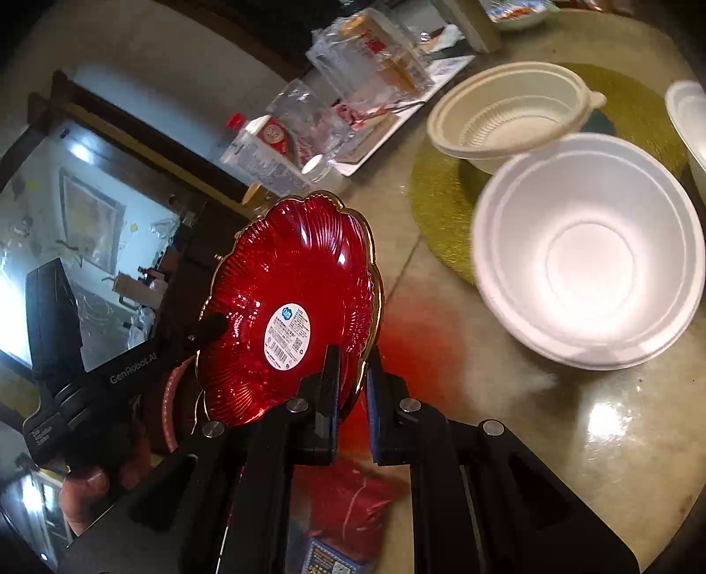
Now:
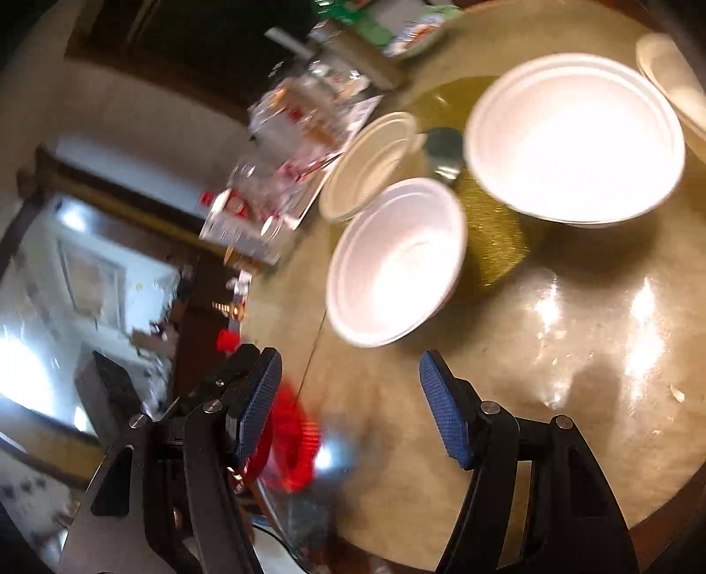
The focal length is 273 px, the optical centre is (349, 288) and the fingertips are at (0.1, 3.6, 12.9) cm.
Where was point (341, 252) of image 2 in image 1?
[497, 194]
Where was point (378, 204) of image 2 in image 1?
[554, 150]
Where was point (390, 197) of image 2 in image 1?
[574, 147]
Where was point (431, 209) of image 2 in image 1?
[629, 187]
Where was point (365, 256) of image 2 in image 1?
[526, 212]
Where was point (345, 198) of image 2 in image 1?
[458, 137]
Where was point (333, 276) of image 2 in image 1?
[483, 219]
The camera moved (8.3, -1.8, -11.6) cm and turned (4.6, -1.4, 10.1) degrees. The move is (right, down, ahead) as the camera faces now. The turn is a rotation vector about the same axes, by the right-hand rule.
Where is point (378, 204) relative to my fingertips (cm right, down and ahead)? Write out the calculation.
In image 1: (554, 150)
Lens distortion: too large to triangulate
Depth by eye ≈ 23.3 cm
Right of the camera ≈ 2.5 cm
Down from the camera ≈ -7.5 cm
Offset = (right, down, depth) - fingertips = (2.5, -7.5, 23.3) - (0.1, 3.6, 12.9) = (2.4, -11.1, 10.4) cm
Between the fingers? no
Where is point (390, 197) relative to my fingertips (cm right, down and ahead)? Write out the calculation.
In image 1: (574, 147)
Lens distortion: too large to triangulate
Depth by eye ≈ 22.3 cm
Right of the camera ≈ 3.5 cm
Down from the camera ≈ -7.9 cm
Offset = (right, down, depth) - fingertips = (3.5, -7.9, 22.3) - (0.1, 3.6, 12.9) = (3.4, -11.5, 9.4) cm
Between the fingers? no
